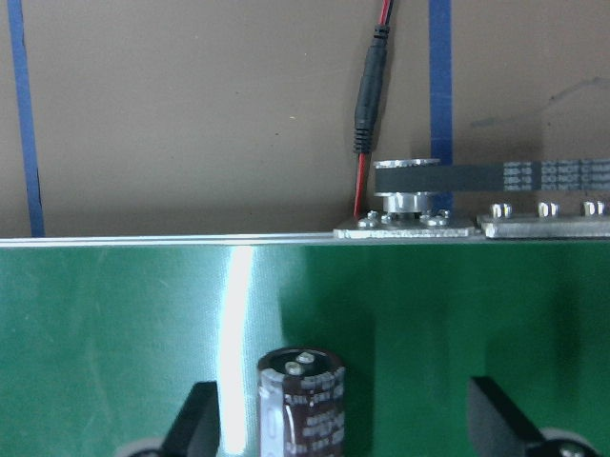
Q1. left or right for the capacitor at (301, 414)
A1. Left

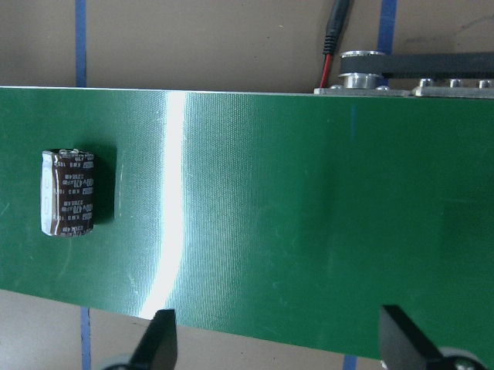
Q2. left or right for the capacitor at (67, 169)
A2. Left

